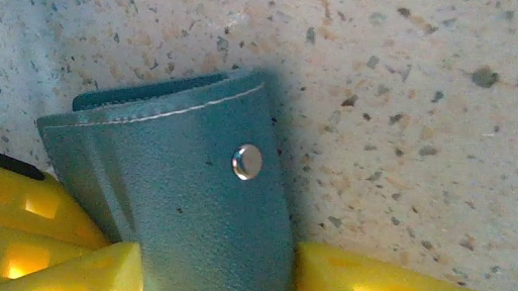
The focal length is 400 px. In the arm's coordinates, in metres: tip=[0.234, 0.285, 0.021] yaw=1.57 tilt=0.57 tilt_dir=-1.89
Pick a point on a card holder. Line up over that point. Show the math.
Card holder: at (180, 172)
Where the gripper would land: (216, 261)
Offset right in the image ≈ -0.001 m
Offset up in the image ≈ 0.028 m
Image right, in the arm's axes = (cos(yaw), sin(yaw)) = (cos(1.57), sin(1.57)) = (0.001, 1.000)
Image up, in the arm's axes = (-sin(yaw), cos(yaw)) = (-1.000, 0.001)
Move = offset right × image right + offset up × image up = -0.001 × (0.001, 1.000) + 0.028 × (-1.000, 0.001) = (-0.028, -0.001) m
New position = tip + move = (0.234, 0.285) + (-0.028, -0.001) = (0.206, 0.284) m
Length of the move = √((-0.028)² + (-0.001)²) = 0.028 m
Lined up to begin with (within 0.02 m)? 0.028 ≥ 0.02, so no
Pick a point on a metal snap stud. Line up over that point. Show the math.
Metal snap stud: at (246, 161)
Where the gripper would land: (216, 261)
Offset right in the image ≈ 0.010 m
Offset up in the image ≈ 0.029 m
Image right, in the arm's axes = (cos(yaw), sin(yaw)) = (cos(1.57), sin(1.57)) = (0.001, 1.000)
Image up, in the arm's axes = (-sin(yaw), cos(yaw)) = (-1.000, 0.001)
Move = offset right × image right + offset up × image up = 0.010 × (0.001, 1.000) + 0.029 × (-1.000, 0.001) = (-0.029, 0.010) m
New position = tip + move = (0.234, 0.285) + (-0.029, 0.010) = (0.205, 0.295) m
Length of the move = √((-0.029)² + 0.010²) = 0.031 m
Lined up to begin with (within 0.02 m)? 0.031 ≥ 0.02, so no
